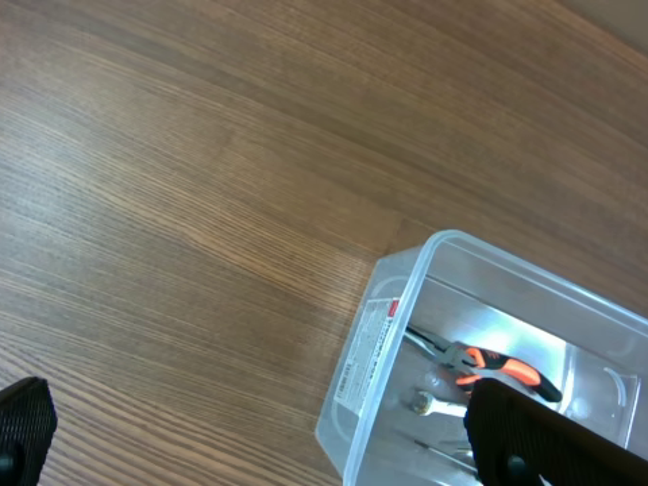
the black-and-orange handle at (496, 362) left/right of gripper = Right
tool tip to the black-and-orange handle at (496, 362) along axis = 216 millimetres
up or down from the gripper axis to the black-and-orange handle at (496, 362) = Down
